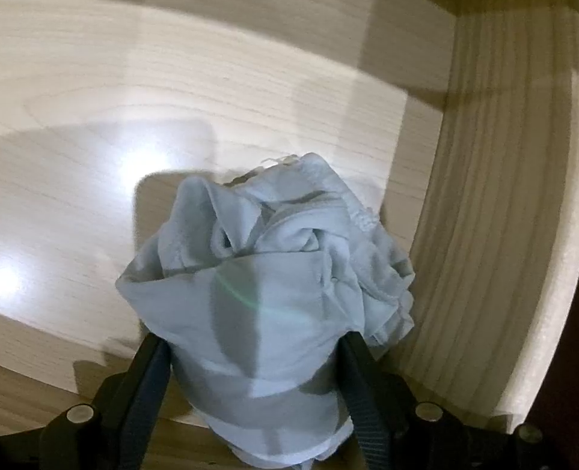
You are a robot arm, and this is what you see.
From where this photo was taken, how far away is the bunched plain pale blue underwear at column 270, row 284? About 89 millimeters
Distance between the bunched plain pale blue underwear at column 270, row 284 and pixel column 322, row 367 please About 31 millimeters
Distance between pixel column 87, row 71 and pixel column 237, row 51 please About 58 millimeters
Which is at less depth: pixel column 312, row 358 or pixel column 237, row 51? Pixel column 312, row 358
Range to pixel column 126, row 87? About 119 millimeters
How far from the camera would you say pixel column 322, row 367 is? About 100 millimeters
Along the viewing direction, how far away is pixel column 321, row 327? About 95 millimeters
